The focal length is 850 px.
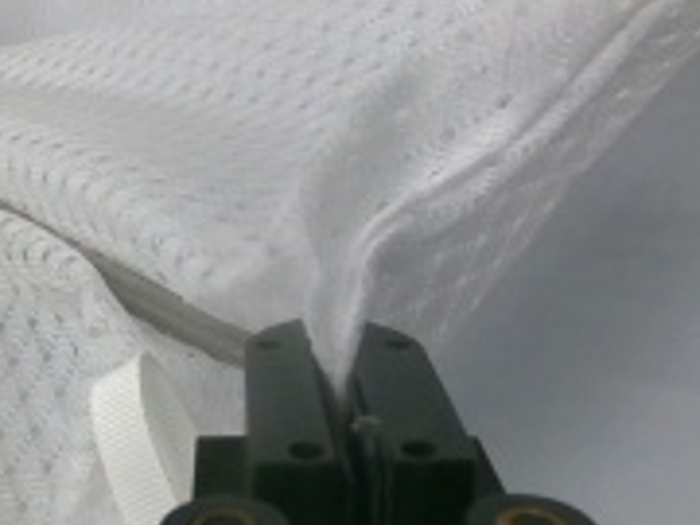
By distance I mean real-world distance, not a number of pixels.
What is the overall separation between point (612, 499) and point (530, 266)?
0.159 ft

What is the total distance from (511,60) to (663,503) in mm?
84

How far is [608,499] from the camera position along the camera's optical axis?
153mm

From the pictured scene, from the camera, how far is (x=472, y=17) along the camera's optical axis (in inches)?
6.96

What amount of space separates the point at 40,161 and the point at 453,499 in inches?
5.62

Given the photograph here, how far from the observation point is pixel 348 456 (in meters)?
0.085

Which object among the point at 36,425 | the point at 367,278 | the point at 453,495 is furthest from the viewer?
the point at 36,425

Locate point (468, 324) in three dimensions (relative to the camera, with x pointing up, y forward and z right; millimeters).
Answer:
(-13, 179, 24)

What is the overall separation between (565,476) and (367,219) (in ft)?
0.197

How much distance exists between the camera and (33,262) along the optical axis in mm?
171

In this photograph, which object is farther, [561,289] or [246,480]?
[561,289]

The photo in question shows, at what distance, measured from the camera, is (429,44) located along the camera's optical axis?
0.176 m

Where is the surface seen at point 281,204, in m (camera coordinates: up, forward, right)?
(0.011, 0.166, -0.014)

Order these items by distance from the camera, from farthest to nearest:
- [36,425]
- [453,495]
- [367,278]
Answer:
[36,425] → [367,278] → [453,495]

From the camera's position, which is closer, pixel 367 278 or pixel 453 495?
pixel 453 495

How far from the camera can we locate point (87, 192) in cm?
17.7

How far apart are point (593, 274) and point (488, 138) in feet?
0.113

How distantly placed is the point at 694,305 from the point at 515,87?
0.163ft

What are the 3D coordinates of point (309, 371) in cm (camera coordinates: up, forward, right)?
(-1.3, 9.6, -0.5)

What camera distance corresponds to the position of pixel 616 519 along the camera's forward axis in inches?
5.94

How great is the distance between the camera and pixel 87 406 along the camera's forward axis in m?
0.161

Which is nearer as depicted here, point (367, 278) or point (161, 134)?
point (367, 278)

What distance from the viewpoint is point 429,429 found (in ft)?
0.273
